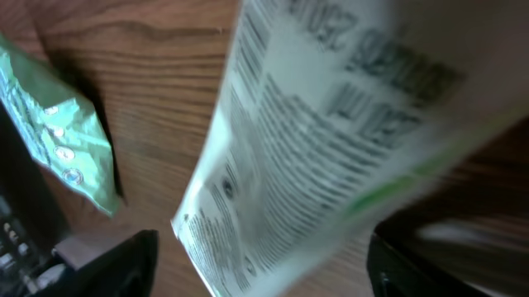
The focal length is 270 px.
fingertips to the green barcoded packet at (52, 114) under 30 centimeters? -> Yep
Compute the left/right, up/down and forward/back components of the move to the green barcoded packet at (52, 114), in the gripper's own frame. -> Left 12.5 centimeters, up 2.3 centimeters, forward 7.9 centimeters
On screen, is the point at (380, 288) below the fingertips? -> Yep
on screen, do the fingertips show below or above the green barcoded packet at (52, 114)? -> Below
